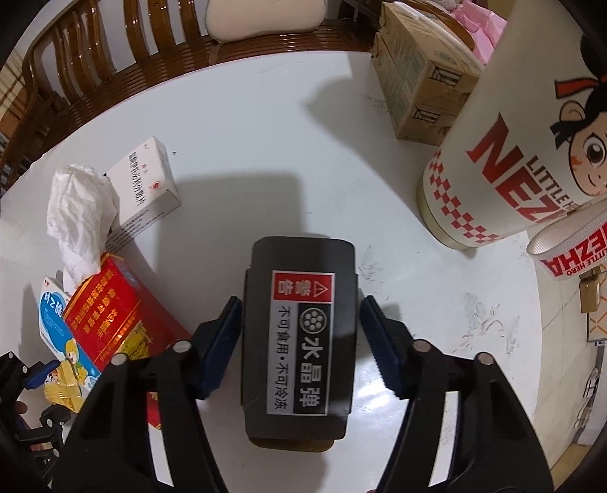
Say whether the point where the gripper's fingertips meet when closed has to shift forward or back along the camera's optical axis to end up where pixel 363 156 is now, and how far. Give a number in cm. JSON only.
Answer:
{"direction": "forward", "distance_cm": 2.2}

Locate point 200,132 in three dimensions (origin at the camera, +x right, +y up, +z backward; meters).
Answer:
(-0.083, 0.089, -0.159)

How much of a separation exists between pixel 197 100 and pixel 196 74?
0.184 ft

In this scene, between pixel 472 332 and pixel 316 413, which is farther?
pixel 472 332

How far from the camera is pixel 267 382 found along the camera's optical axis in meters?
0.089

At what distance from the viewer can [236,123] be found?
0.527ft

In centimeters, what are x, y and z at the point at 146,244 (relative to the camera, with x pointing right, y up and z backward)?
(-10.8, -0.1, -13.3)

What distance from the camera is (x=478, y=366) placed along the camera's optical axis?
0.189 feet

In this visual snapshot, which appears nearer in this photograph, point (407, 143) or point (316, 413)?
point (316, 413)

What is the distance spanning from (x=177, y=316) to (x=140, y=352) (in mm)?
38

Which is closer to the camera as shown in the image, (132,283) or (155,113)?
(132,283)

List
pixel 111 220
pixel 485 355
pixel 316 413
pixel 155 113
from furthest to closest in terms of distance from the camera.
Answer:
pixel 155 113, pixel 111 220, pixel 316 413, pixel 485 355

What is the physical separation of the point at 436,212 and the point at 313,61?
0.637 feet

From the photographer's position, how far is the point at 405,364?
0.224 ft

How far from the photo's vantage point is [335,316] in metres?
0.097

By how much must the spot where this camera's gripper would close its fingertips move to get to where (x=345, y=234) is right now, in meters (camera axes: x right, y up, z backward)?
(0.023, 0.042, -0.006)

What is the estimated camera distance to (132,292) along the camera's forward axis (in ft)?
0.299

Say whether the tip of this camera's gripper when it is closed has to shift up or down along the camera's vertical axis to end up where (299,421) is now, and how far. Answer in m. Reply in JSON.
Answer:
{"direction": "down", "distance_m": 0.044}

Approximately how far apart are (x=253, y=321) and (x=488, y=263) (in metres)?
0.161

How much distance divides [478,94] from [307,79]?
0.531 feet

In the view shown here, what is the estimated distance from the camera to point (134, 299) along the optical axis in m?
0.091

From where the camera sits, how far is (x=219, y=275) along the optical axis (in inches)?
5.06

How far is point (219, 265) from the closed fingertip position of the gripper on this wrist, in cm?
5.6

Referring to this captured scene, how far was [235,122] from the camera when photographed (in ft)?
0.528

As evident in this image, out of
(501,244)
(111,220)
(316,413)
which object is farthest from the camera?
(501,244)

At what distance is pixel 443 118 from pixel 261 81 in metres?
0.160

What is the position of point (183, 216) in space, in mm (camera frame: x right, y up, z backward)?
(-80, 18, -139)
